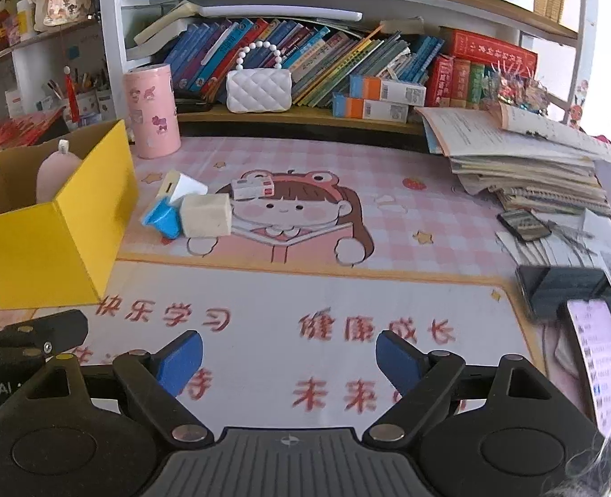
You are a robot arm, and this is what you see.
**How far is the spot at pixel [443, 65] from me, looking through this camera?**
22.0 inches

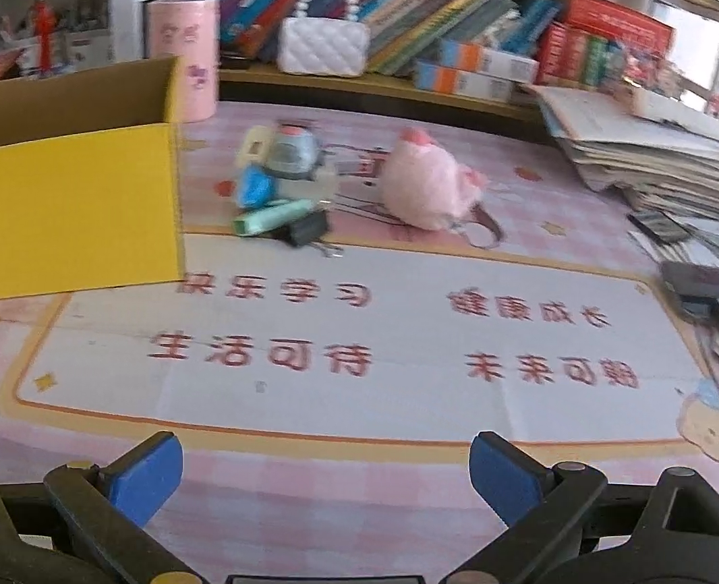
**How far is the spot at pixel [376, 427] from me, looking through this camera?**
10.5 inches

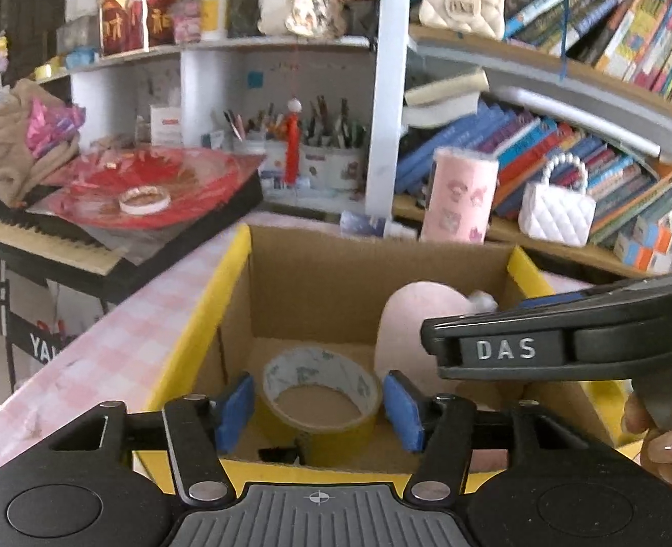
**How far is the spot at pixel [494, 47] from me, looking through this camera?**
17.4 inches

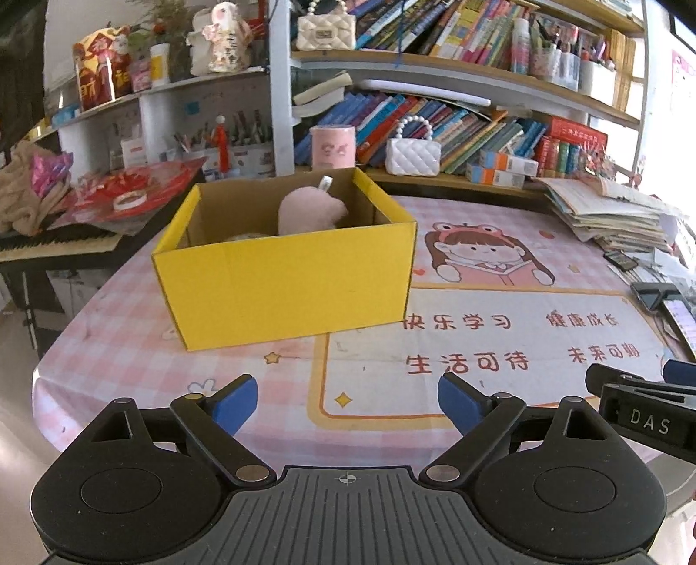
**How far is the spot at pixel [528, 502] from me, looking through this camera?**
1.8 inches

